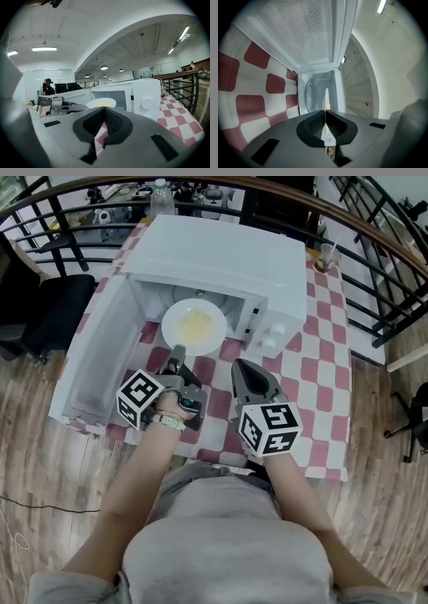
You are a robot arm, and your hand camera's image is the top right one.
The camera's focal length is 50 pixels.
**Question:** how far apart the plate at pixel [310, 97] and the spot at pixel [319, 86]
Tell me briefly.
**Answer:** The distance from the plate at pixel [310, 97] to the spot at pixel [319, 86] is 0.173 m.

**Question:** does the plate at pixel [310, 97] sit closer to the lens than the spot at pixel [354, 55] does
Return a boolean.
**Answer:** True

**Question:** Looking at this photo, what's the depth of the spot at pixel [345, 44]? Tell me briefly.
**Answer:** Relative to the camera, the spot at pixel [345, 44] sits at a depth of 0.114 m.

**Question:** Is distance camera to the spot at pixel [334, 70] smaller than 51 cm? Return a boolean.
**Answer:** True

